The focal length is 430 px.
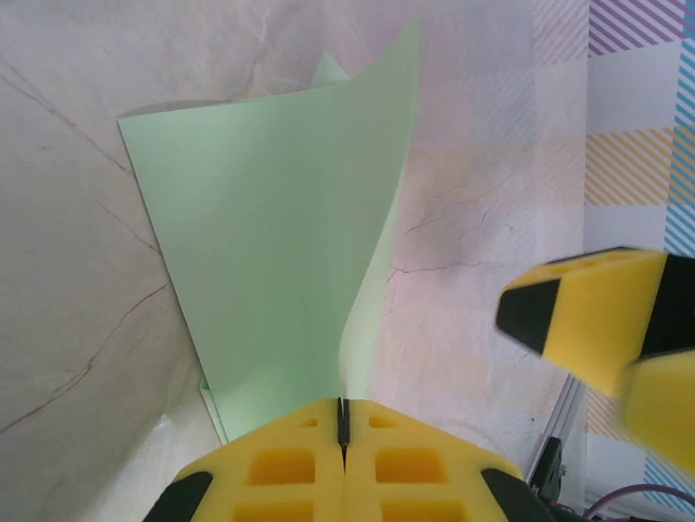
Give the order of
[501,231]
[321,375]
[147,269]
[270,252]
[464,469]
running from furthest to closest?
[501,231]
[321,375]
[270,252]
[147,269]
[464,469]

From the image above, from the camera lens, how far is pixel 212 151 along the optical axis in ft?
0.32

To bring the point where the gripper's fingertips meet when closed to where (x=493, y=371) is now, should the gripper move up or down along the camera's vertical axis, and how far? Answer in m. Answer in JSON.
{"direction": "down", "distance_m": 0.034}

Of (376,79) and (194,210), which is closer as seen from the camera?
(194,210)

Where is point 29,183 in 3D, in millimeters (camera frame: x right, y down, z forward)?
(-52, -13, 71)

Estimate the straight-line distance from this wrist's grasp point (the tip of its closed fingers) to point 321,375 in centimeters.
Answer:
4.3

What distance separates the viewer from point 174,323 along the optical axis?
0.09 metres

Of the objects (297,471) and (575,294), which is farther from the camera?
(575,294)

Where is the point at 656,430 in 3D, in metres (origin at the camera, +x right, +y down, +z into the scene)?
(0.058, 0.031, 0.078)

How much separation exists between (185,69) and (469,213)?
163 millimetres

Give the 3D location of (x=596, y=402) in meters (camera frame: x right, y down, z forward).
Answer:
(0.373, 0.205, 0.617)

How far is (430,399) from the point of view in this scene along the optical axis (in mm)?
201

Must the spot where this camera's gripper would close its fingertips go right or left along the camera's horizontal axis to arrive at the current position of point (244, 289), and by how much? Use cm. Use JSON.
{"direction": "left", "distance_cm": 2.5}

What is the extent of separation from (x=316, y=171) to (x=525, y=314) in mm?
88

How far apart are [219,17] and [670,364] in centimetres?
11.7

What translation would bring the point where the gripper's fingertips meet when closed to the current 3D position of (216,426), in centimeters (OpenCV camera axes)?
(-3.2, 0.5, 1.2)

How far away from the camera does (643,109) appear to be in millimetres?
481

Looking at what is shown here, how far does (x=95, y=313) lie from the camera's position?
80 millimetres

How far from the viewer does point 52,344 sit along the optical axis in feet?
0.25

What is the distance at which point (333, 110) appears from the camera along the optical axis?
13.0 centimetres

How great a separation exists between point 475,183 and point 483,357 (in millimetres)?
103

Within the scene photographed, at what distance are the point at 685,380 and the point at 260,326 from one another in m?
0.09

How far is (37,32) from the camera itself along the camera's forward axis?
7.0 cm

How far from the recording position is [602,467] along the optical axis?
0.64 m

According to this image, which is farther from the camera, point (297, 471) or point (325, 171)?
point (325, 171)

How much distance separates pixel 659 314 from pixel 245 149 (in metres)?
0.15

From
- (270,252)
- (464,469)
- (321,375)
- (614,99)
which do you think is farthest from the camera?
(614,99)
